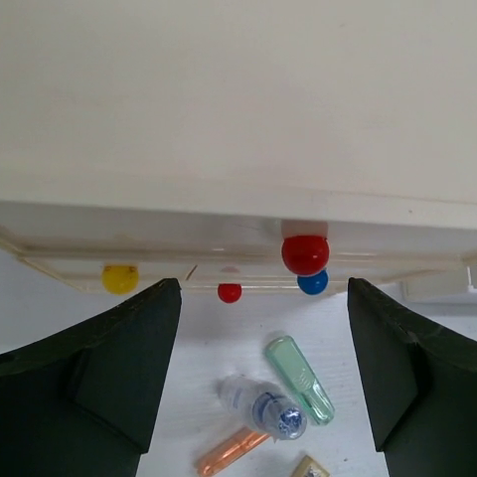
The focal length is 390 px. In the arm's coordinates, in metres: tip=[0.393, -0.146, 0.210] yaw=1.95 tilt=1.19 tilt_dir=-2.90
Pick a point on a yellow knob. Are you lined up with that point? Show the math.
Yellow knob: at (119, 278)
Going straight down, the gripper lands at: (199, 323)
Gap right in the picture ≈ -0.057 m
Gap up in the picture ≈ 0.013 m
Picture right, in the arm's axes = (cos(yaw), sin(yaw)) = (cos(1.95), sin(1.95)) = (-0.370, 0.929)
Picture up, in the arm's axes = (-sin(yaw), cos(yaw)) = (-0.929, -0.370)
Move = gap right × picture right + gap up × picture up = -0.057 × (-0.370, 0.929) + 0.013 × (-0.929, -0.370) = (0.009, -0.058) m
New position = tip + move = (0.393, -0.146) + (0.009, -0.058) = (0.402, -0.204) m
Length of the move = √(0.009² + (-0.058)²) = 0.059 m
Lined up (within 0.02 m)? 0.059 ≥ 0.02, so no
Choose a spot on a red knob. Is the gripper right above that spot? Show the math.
Red knob: at (305, 252)
Going straight down, the gripper lands at: (199, 323)
Gap right in the picture ≈ 0.016 m
Gap up in the picture ≈ 0.012 m
Picture right, in the arm's axes = (cos(yaw), sin(yaw)) = (cos(1.95), sin(1.95)) = (-0.370, 0.929)
Picture up, in the arm's axes = (-sin(yaw), cos(yaw)) = (-0.929, -0.370)
Move = gap right × picture right + gap up × picture up = 0.016 × (-0.370, 0.929) + 0.012 × (-0.929, -0.370) = (-0.017, 0.010) m
New position = tip + move = (0.393, -0.146) + (-0.017, 0.010) = (0.376, -0.136) m
Length of the move = √((-0.017)² + 0.010²) = 0.01972 m
Lined up (within 0.02 m)? 0.01972 < 0.02, so yes
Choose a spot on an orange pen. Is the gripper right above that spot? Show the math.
Orange pen: at (245, 439)
Going straight down, the gripper lands at: (199, 323)
Gap right in the picture ≈ 0.038 m
Gap up in the picture ≈ -0.091 m
Picture right, in the arm's axes = (cos(yaw), sin(yaw)) = (cos(1.95), sin(1.95)) = (-0.370, 0.929)
Picture up, in the arm's axes = (-sin(yaw), cos(yaw)) = (-0.929, -0.370)
Move = gap right × picture right + gap up × picture up = 0.038 × (-0.370, 0.929) + (-0.091) × (-0.929, -0.370) = (0.070, 0.069) m
New position = tip + move = (0.393, -0.146) + (0.070, 0.069) = (0.463, -0.077) m
Length of the move = √(0.070² + 0.069²) = 0.098 m
Lined up (within 0.02 m)? 0.098 ≥ 0.02, so no
